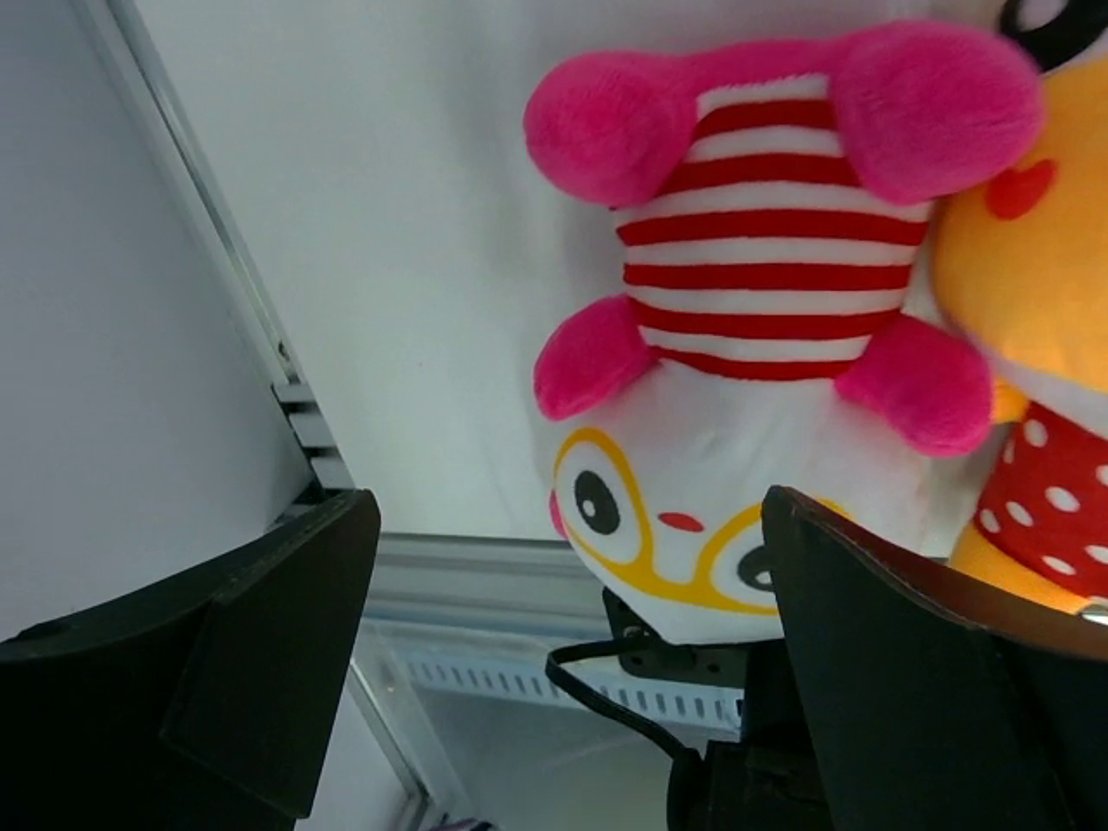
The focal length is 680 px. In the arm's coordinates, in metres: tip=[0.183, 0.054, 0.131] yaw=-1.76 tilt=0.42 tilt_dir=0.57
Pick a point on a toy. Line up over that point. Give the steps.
Toy: pixel (771, 172)
Going straight down, the gripper lands at: (631, 372)
Gap right in the image ≈ 0.033 m
Gap up in the image ≈ 0.058 m
Image right, in the arm's axes = (cos(yaw), sin(yaw)) = (cos(-1.76), sin(-1.76)) = (-0.188, -0.982)
Image up, in the arm's axes = (-sin(yaw), cos(yaw)) = (0.982, -0.188)
Move = gap right × image right + gap up × image up = 0.033 × (-0.188, -0.982) + 0.058 × (0.982, -0.188) = (0.051, -0.043) m
Target = tip + move = (0.183, 0.054) + (0.051, -0.043) = (0.234, 0.011) m
Distance to move = √(0.051² + (-0.043)²) = 0.067 m
Lined up before the move (within 0.02 m)? 0.067 ≥ 0.02, so no
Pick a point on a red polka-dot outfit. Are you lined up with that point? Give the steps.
Red polka-dot outfit: pixel (1044, 501)
Going straight down, the gripper lands at: (631, 372)
Gap right in the image ≈ 0.123 m
Gap up in the image ≈ -0.033 m
Image right, in the arm's axes = (cos(yaw), sin(yaw)) = (cos(-1.76), sin(-1.76)) = (-0.188, -0.982)
Image up, in the arm's axes = (-sin(yaw), cos(yaw)) = (0.982, -0.188)
Move = gap right × image right + gap up × image up = 0.123 × (-0.188, -0.982) + (-0.033) × (0.982, -0.188) = (-0.056, -0.115) m
Target = tip + move = (0.183, 0.054) + (-0.056, -0.115) = (0.127, -0.061) m
Distance to move = √((-0.056)² + (-0.115)²) = 0.128 m
Lined up (within 0.02 m)? 0.128 ≥ 0.02, so no
